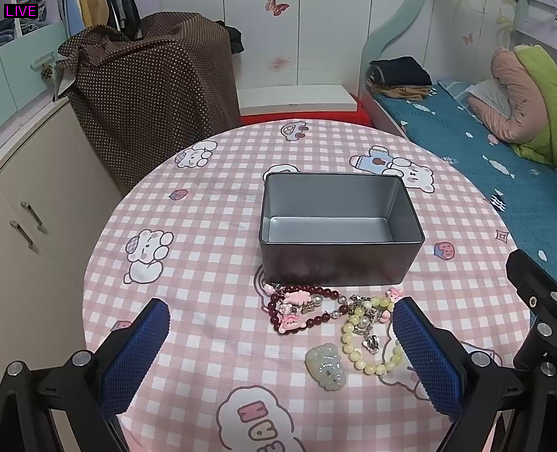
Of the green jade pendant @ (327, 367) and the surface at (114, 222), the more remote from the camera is the surface at (114, 222).
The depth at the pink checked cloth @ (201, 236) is 0.32 m.
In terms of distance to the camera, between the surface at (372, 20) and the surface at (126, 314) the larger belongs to the surface at (372, 20).
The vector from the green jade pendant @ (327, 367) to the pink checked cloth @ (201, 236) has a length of 0.20 m.
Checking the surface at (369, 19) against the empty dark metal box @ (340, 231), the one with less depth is the empty dark metal box @ (340, 231).
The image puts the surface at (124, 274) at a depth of 0.29 m.
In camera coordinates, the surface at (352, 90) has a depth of 1.54 m.
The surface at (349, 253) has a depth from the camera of 0.23 m.
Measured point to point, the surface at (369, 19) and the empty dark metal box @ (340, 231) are 1.52 m apart.
